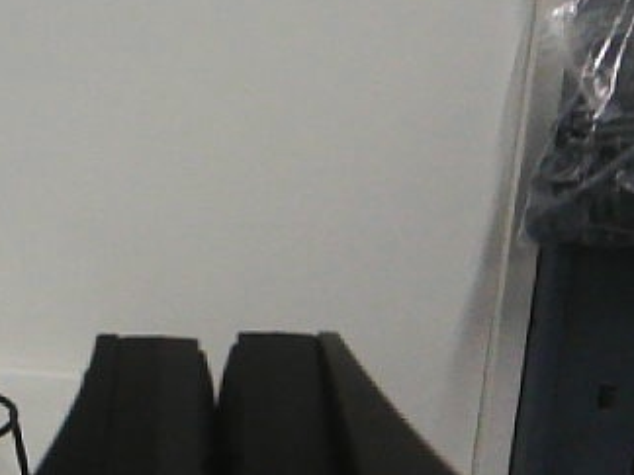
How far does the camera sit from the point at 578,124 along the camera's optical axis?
68.1 centimetres

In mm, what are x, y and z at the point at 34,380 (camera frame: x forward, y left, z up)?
(777, 229, -116)

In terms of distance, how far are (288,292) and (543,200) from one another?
21.3 cm

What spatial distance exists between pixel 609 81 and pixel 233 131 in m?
0.272

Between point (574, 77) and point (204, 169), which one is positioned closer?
point (574, 77)

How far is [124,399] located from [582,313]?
2.332ft

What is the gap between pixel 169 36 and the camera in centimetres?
72.0

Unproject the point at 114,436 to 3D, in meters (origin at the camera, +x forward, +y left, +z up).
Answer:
(0.092, 0.019, -0.019)

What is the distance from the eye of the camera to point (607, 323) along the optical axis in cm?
77.7

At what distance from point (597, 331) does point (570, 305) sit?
0.099ft

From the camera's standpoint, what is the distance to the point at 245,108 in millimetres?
740

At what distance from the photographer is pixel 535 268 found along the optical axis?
77.9 centimetres

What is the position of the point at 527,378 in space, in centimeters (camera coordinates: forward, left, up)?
(79.4, -16.2, -10.9)

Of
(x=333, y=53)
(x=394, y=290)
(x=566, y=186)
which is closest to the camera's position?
(x=566, y=186)

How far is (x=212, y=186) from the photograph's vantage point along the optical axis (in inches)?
29.70

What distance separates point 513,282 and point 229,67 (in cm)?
27.8

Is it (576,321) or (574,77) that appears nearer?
(574,77)

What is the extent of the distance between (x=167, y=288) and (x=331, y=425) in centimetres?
68.7

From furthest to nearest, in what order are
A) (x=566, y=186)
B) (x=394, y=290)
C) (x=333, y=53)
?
1. (x=394, y=290)
2. (x=333, y=53)
3. (x=566, y=186)

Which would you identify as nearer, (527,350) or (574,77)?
(574,77)

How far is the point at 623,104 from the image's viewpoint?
683mm

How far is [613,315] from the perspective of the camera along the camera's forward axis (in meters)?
0.776

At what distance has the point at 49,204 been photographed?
29.37 inches
